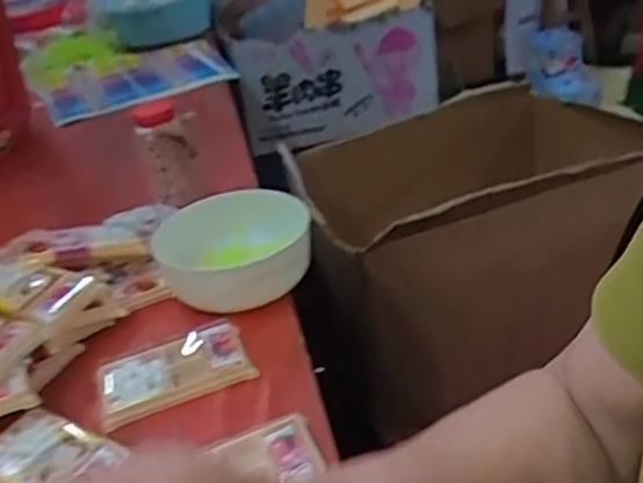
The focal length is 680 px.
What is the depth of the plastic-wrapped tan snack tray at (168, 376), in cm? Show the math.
Edges: (99, 401), (244, 348)
Physical size ≈ 14.3 cm
Apparent size = √((244 − 99)² + (401 − 348)²) = 154 px
Distance from the camera = focal length × physical size ÷ apparent size = 680 × 14.3 ÷ 154 = 63.1 cm
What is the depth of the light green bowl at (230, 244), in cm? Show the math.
Edges: (150, 248), (310, 248)
Physical size ≈ 17.9 cm
Apparent size = 310 − 150 = 160 px
Distance from the camera = focal length × physical size ÷ apparent size = 680 × 17.9 ÷ 160 = 76.1 cm
